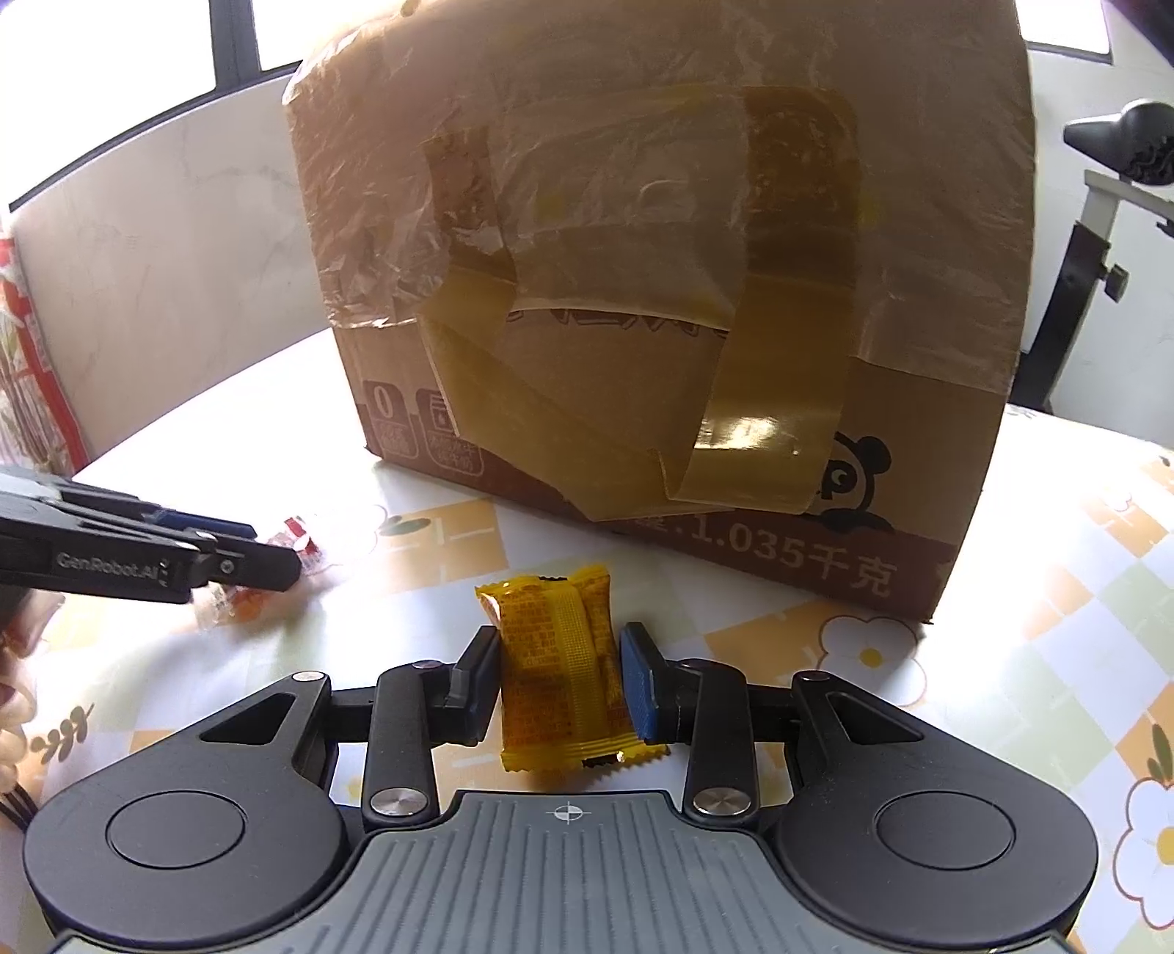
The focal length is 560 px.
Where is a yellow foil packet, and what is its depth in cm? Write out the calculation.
Location: (564, 710)
Edge pixels: (557, 579), (586, 763)
Size in the image = √((586 − 557)² + (763 − 579)²) = 186 px
Actual size ≈ 4.5 cm
Depth = focal length × actual size / size in the image = 560 × 4.5 / 186 = 13.5 cm
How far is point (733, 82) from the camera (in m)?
0.102
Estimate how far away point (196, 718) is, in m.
0.170
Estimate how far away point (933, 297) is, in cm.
10.9
